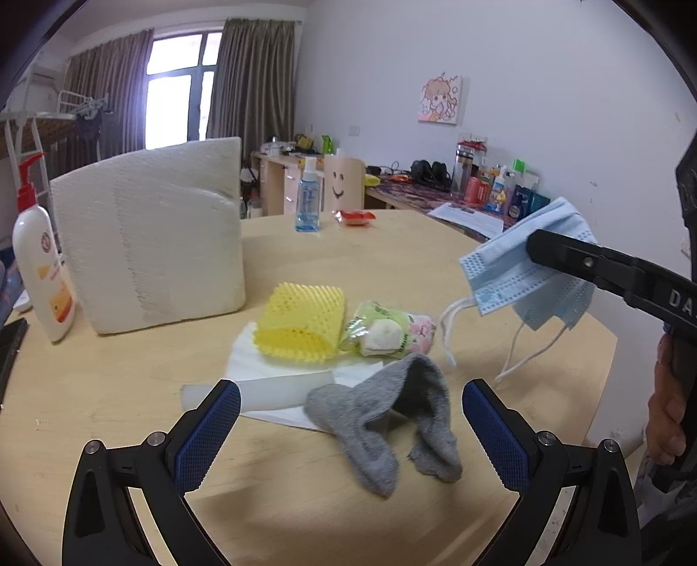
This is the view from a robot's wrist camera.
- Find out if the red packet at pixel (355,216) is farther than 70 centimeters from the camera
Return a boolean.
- False
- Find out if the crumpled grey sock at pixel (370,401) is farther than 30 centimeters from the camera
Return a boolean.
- False
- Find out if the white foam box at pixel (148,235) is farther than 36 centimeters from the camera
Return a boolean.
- False
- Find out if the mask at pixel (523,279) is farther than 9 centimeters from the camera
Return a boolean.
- True
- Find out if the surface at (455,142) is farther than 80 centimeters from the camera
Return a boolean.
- True
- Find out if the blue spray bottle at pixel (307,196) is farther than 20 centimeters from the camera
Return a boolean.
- True
